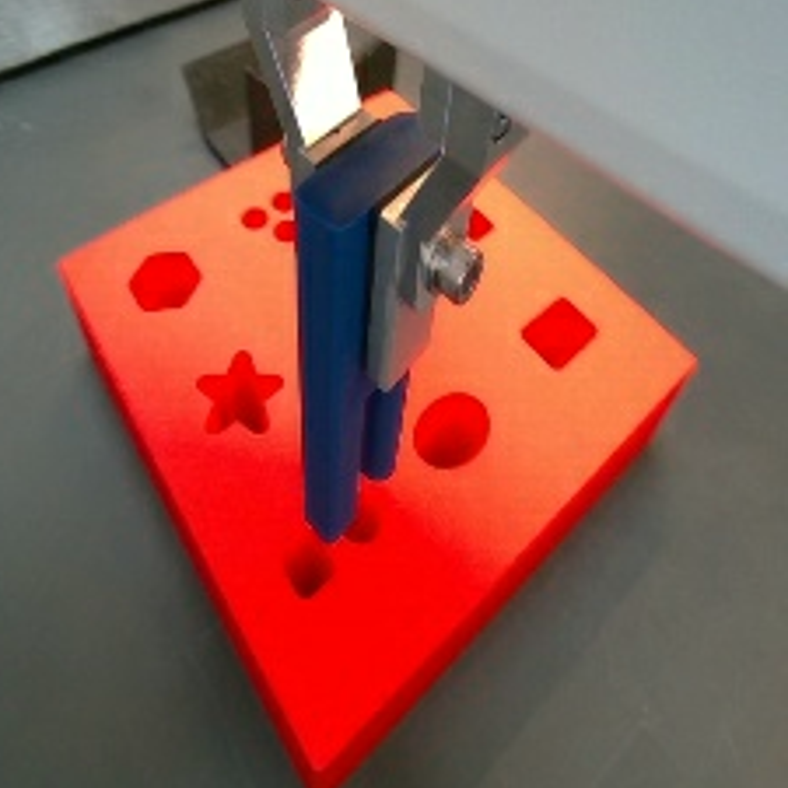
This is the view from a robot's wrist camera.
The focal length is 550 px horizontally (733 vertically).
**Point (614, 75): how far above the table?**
Roughly 20.8 cm.

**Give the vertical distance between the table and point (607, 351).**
Roughly 5.0 cm.

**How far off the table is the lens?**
Roughly 23.8 cm.

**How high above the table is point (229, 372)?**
Roughly 4.9 cm.

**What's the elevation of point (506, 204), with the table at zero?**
Roughly 5.0 cm.

